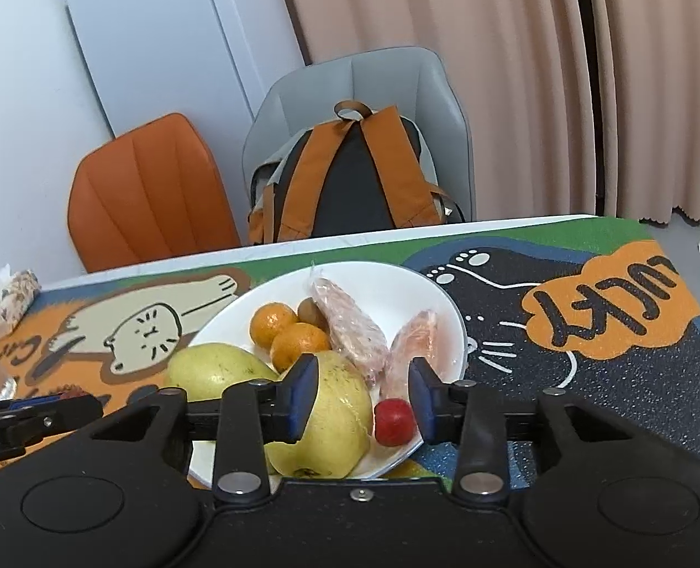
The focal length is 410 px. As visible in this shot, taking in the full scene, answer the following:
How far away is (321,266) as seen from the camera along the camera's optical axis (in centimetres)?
34.3

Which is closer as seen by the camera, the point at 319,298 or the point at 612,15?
the point at 319,298

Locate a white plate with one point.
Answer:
[438,304]

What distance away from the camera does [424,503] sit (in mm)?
55

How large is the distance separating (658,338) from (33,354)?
2.300ft

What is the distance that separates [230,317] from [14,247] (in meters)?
0.890

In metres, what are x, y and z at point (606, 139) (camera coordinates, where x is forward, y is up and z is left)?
(1.222, 0.517, -0.935)

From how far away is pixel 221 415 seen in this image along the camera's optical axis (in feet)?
0.263

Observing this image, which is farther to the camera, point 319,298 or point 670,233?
point 670,233

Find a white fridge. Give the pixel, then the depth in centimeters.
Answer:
(173, 40), 88.7 centimeters

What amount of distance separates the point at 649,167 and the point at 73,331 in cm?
179.0

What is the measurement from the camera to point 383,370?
0.819 ft

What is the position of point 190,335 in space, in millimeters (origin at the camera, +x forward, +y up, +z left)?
(388, -53, 159)

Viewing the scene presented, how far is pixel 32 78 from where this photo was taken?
0.789 m

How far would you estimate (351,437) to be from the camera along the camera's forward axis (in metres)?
0.197

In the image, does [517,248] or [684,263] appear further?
[684,263]

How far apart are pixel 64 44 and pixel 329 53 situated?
0.915 metres

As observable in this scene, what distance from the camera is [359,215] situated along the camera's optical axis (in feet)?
2.132

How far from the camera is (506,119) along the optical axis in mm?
1301
